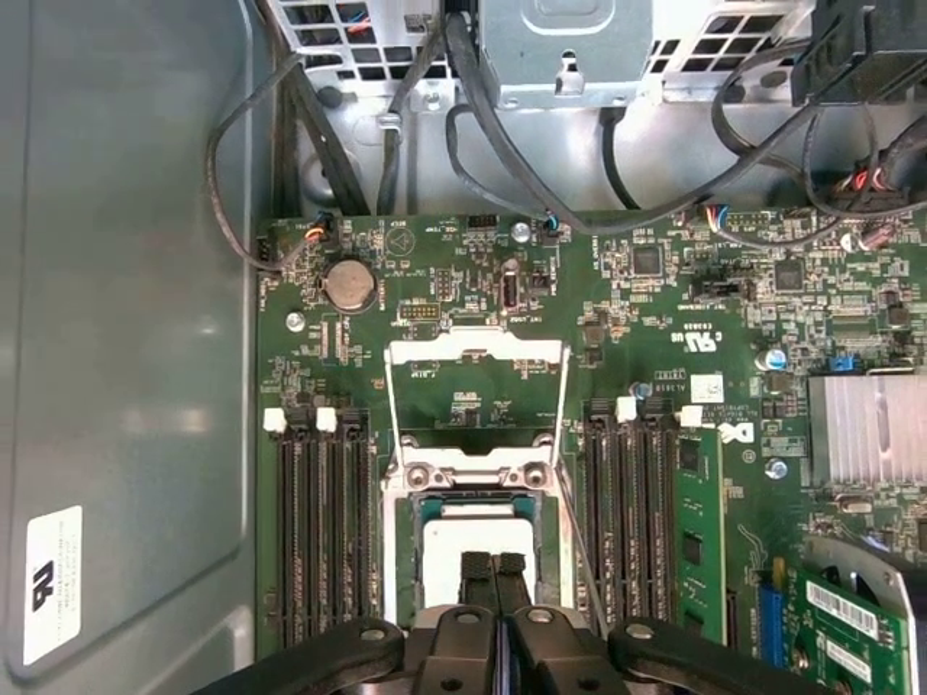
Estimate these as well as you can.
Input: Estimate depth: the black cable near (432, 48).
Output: About 222 millimeters.
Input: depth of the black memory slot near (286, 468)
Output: About 231 millimeters.
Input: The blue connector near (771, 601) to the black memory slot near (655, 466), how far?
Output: About 67 millimeters.
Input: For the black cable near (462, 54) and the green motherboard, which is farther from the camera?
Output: The green motherboard.
